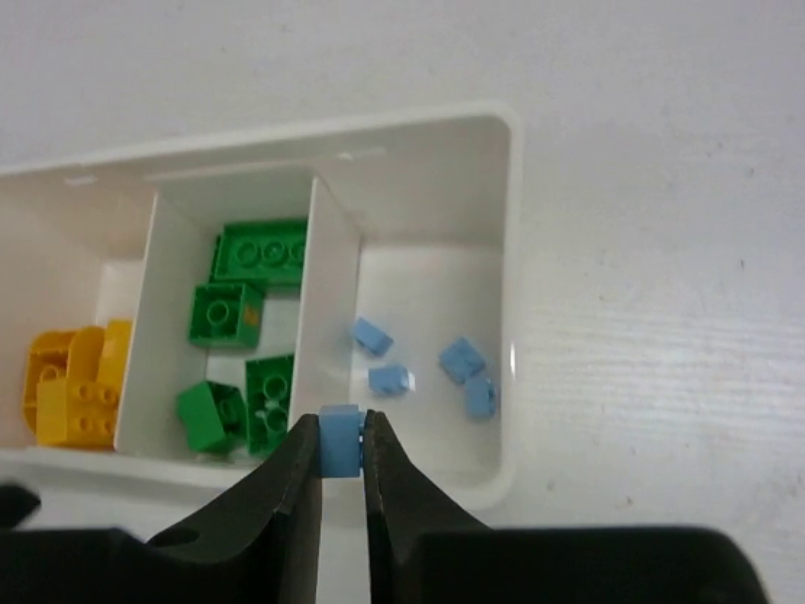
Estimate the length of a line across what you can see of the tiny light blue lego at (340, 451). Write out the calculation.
Real size ~ 1.7 cm
Endpoints: (340, 405), (340, 476)
Apparent size = 476 - 405 = 71 px
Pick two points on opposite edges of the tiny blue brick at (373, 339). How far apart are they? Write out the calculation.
Real size ~ 2.0 cm
Endpoints: (354, 325), (386, 349)
Apparent size = sqrt((386 - 354)**2 + (349 - 325)**2) = 40 px
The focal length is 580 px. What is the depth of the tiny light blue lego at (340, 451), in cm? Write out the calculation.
Depth = focal length * real size / apparent size = 580 * 1.7 / 71 = 13.9 cm
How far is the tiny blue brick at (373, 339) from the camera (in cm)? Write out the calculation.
Depth = focal length * real size / apparent size = 580 * 2.0 / 40 = 29.0 cm
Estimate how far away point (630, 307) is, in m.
0.261
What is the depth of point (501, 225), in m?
0.265
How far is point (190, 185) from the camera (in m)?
0.270
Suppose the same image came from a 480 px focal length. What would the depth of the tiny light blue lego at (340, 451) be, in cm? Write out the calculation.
Depth = focal length * real size / apparent size = 480 * 1.7 / 71 = 11.5 cm
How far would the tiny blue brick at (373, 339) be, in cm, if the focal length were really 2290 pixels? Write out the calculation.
Depth = focal length * real size / apparent size = 2290 * 2.0 / 40 = 114.5 cm
